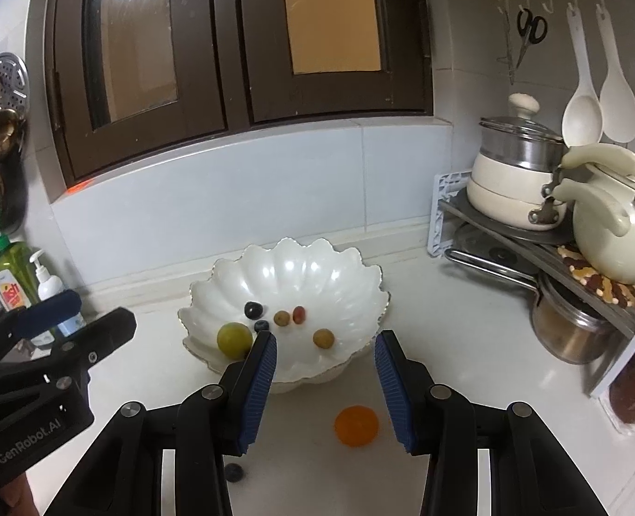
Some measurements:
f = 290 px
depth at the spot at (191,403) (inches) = 2.7
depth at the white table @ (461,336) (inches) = 14.0
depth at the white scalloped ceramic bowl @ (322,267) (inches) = 18.4
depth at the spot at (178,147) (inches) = 17.1
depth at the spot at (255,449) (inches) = 10.0
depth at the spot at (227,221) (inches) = 18.3
